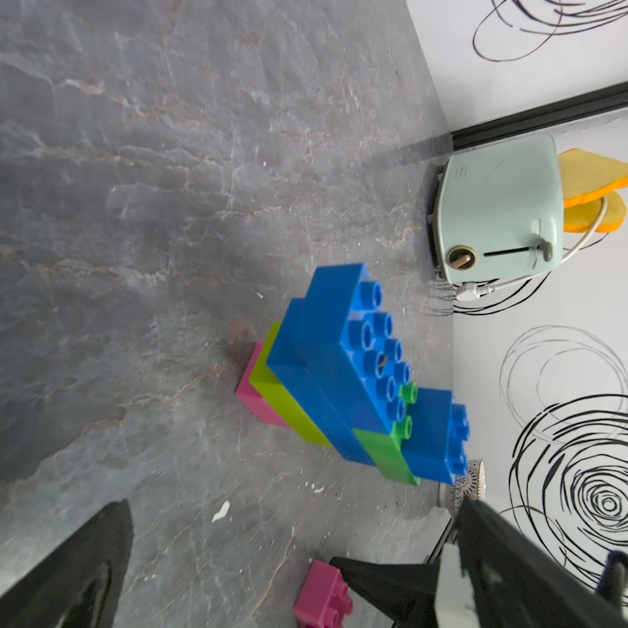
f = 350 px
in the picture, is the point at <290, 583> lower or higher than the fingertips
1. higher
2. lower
2
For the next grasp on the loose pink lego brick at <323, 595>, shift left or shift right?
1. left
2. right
2
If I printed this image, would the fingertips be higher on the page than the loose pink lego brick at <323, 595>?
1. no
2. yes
2
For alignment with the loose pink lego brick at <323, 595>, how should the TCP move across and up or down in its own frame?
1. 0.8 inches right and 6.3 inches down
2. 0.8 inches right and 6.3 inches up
1
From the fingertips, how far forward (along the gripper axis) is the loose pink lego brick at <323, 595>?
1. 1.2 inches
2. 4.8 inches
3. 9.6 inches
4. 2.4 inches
4
